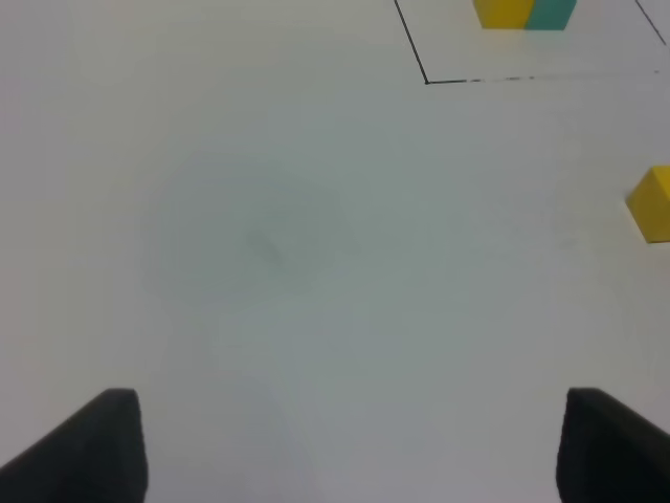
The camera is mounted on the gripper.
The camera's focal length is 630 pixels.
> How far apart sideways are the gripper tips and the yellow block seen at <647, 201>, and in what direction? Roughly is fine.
It's 21 centimeters to the right.
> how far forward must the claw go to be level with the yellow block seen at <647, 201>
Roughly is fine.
The yellow block seen at <647, 201>: 31 centimeters.
